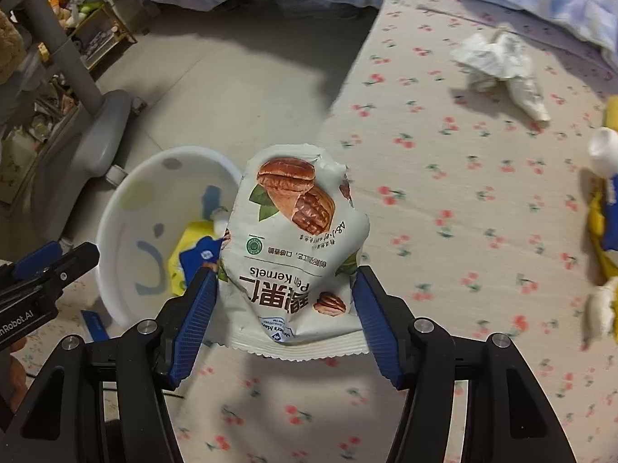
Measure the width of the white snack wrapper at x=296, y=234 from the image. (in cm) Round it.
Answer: 6
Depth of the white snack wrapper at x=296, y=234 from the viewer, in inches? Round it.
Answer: 4
